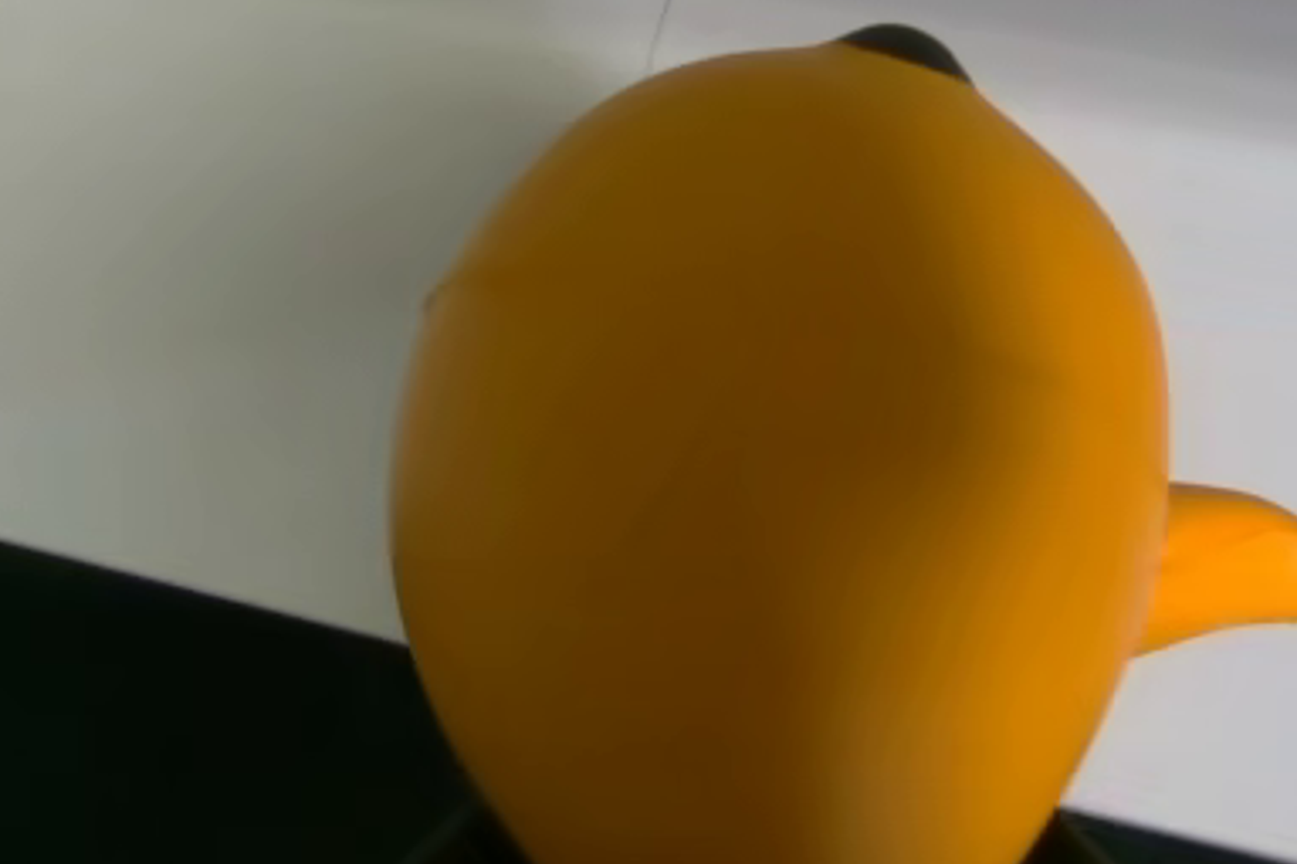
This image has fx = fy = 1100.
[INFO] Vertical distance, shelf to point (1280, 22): 0 mm.
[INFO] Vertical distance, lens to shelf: 201 mm.
